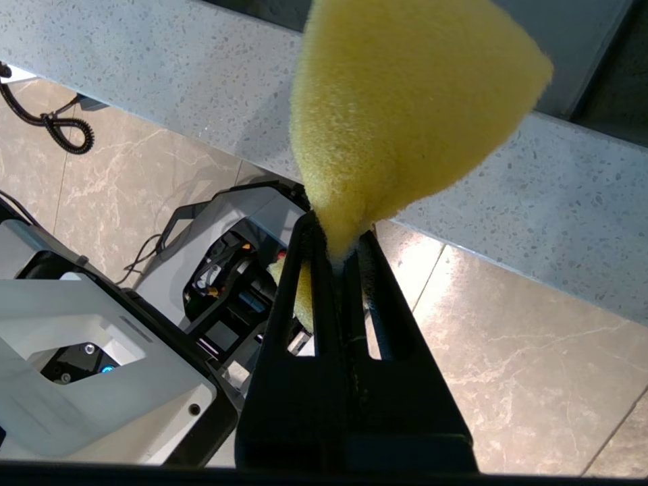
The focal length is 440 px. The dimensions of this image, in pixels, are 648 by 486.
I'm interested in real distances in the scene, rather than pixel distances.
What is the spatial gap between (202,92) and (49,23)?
0.169m

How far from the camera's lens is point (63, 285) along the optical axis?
391mm

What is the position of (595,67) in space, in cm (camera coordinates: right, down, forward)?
(28.0, -18.2, 46.9)

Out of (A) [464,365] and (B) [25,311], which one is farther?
(A) [464,365]

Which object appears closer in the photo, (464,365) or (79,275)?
(79,275)

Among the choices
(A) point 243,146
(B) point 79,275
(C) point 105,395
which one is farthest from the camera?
(B) point 79,275

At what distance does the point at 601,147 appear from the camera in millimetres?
289

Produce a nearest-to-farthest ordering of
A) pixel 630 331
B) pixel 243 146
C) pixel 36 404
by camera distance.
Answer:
pixel 36 404 → pixel 243 146 → pixel 630 331

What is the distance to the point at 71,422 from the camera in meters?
0.234

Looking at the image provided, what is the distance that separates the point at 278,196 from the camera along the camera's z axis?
3.535 ft

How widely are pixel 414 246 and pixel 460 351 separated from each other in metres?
0.351

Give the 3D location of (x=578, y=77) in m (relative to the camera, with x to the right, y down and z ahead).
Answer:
(0.268, -0.175, 0.478)

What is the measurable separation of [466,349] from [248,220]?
2.457 feet

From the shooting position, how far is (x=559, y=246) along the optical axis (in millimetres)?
302

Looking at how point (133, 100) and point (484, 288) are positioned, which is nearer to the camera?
point (133, 100)

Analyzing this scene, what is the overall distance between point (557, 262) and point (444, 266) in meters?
1.000

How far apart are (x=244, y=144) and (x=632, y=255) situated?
0.924 feet

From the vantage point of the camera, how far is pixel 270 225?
1.086m

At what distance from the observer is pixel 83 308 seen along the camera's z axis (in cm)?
38.3

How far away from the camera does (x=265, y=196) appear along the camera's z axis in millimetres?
1084

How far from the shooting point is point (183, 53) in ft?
1.141

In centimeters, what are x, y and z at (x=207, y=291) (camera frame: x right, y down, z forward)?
(-32.3, 13.5, 117.6)

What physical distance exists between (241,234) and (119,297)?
2.223ft
